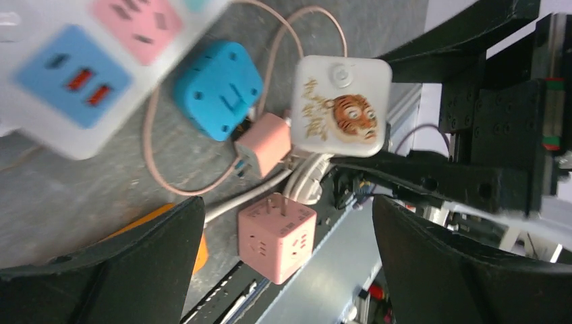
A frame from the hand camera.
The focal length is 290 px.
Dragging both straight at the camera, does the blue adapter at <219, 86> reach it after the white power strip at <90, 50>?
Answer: Yes.
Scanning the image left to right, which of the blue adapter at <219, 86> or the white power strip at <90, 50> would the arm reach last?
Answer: The blue adapter.
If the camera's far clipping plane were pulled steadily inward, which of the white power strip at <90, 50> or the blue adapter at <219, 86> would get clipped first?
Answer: The blue adapter.
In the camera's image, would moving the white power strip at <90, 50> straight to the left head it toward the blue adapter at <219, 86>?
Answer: No.
